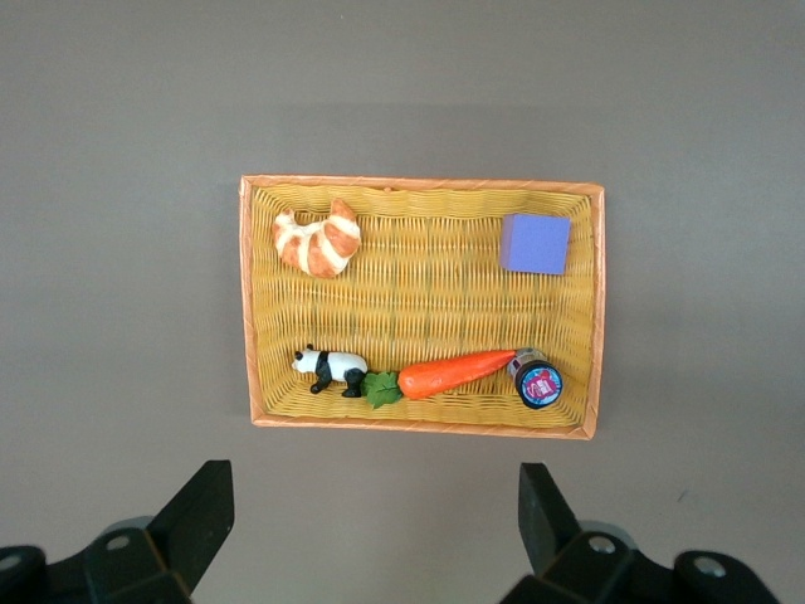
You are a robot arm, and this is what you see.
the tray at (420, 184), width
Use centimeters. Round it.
About 28 centimeters
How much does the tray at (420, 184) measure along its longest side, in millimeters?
About 401 millimeters
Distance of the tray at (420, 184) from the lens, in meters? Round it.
About 0.52 meters
